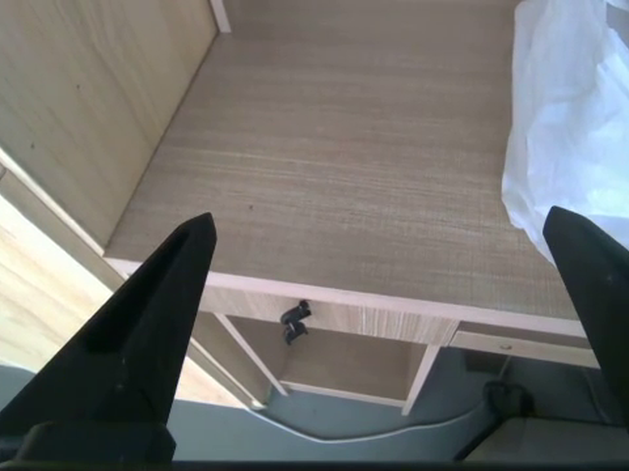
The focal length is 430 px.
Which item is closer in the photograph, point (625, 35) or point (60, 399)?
point (60, 399)

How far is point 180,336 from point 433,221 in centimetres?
30.4

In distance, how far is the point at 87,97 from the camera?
0.347m

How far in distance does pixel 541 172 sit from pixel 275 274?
0.220m

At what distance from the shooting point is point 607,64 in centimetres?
26.2

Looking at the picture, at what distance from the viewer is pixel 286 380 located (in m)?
0.895

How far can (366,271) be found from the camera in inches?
13.93

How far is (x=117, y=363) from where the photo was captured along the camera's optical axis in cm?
7.9

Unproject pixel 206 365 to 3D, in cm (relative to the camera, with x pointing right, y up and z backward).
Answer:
(-16.5, -20.0, -65.0)

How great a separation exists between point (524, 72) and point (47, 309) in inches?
22.29

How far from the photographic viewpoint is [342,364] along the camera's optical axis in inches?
35.49

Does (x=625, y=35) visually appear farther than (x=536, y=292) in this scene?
Yes

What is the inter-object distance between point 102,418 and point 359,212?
0.325 metres

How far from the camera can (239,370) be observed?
2.527ft

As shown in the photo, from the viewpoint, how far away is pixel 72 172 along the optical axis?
1.120 ft

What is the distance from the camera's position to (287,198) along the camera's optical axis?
401 millimetres

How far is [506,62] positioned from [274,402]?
84.1cm

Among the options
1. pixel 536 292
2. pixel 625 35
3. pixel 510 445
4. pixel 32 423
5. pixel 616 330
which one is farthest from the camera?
pixel 510 445

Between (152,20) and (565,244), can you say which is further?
(152,20)

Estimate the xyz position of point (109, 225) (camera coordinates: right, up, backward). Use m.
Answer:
(-0.186, 0.008, -0.391)

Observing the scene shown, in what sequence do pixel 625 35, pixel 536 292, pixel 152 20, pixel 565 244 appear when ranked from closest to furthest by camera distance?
pixel 565 244, pixel 536 292, pixel 152 20, pixel 625 35

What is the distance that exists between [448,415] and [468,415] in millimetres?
44

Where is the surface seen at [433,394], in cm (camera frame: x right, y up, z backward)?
(27.4, -37.1, -95.8)
